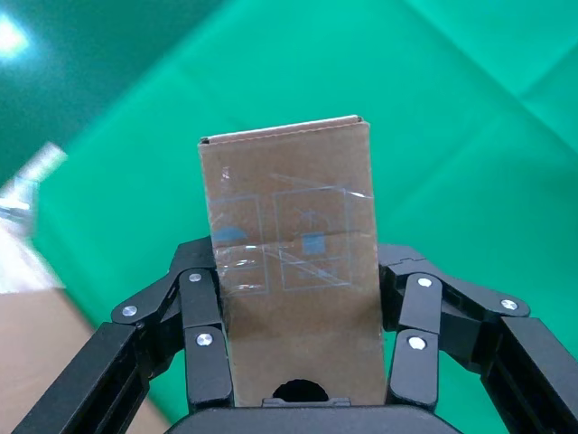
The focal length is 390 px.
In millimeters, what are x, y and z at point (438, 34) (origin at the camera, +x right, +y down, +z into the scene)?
(189, -232, 516)

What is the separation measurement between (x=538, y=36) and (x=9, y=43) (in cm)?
67.9

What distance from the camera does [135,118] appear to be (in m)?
0.48

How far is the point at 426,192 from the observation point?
1.618 ft

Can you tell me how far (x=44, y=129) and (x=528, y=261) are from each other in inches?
24.51

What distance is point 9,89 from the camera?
18.84 inches

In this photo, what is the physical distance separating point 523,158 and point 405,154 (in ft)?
0.47

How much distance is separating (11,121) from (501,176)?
0.62m

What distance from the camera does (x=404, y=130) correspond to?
500 millimetres

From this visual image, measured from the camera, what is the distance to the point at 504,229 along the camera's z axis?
0.50 m

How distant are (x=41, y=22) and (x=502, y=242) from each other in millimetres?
650

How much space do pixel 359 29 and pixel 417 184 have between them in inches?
8.34

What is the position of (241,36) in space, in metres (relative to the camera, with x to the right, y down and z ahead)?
(-0.061, -0.231, 0.501)

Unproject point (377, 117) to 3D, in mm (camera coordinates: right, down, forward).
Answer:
(110, -124, 501)

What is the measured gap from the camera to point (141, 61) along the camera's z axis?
49.1 cm

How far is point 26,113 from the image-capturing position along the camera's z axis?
47.6 centimetres

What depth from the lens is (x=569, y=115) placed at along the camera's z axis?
0.51 meters

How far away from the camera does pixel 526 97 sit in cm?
51.2
